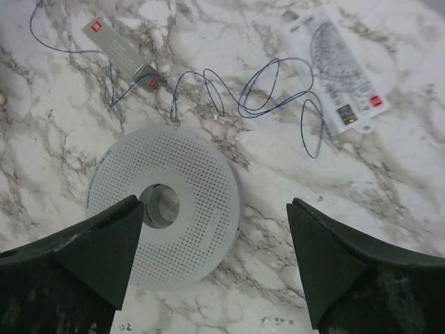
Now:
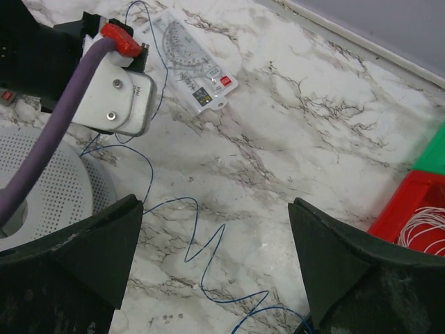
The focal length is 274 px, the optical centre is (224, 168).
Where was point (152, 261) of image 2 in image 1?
[271, 268]
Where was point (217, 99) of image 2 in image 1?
[363, 121]
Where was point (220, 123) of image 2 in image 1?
[361, 146]
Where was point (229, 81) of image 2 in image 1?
[380, 102]
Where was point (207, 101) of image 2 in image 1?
[351, 121]
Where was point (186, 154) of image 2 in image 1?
[320, 172]
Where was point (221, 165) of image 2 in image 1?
[354, 191]
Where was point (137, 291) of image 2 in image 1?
[254, 291]
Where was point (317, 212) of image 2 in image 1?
on the gripper
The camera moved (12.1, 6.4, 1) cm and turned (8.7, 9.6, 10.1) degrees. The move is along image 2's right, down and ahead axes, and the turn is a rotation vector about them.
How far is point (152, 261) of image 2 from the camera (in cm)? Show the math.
In image 1: (271, 268)
Lens distortion: small
Without the rotation = (271, 268) rotated by (-8.7, -9.6, -10.1) degrees = (248, 309)
Parallax in x = 248 - 152 = 96 px
Pixels from centre = 248 - 224 = 24 px
Depth = (focal length × move right - pixels from centre × move ahead) / parallax = (274 × 12.1 - 24 × 1) / 96 = (3315.4 - 24) / 96 = 3291.4 / 96 = 34.3 cm
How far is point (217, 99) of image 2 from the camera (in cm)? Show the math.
In image 1: (363, 121)
Lens distortion: small
Without the rotation = (363, 121) rotated by (-8.7, -9.6, -10.1) degrees = (302, 147)
Parallax in x = 302 - 217 = 85 px
Pixels from centre = 302 - 224 = 78 px
Depth = (focal length × move right - pixels from centre × move ahead) / parallax = (274 × 12.1 - 78 × 1) / 85 = (3315.4 - 78) / 85 = 3237.4 / 85 = 38.1 cm
